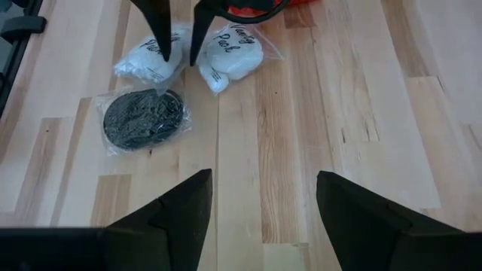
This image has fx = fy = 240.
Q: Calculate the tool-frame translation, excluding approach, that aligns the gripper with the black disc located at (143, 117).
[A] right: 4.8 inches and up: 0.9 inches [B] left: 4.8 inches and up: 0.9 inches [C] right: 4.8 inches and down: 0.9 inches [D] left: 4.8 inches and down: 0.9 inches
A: [D] left: 4.8 inches and down: 0.9 inches
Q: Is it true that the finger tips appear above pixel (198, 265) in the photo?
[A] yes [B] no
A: [A] yes
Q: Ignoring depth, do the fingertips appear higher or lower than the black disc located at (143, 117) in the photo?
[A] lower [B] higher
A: [A] lower
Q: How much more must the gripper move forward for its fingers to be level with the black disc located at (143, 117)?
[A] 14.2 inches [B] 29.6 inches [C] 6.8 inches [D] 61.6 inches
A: [C] 6.8 inches
